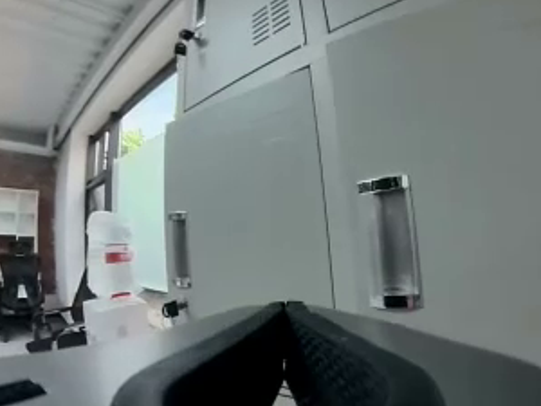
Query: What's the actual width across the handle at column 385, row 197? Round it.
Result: around 4 cm
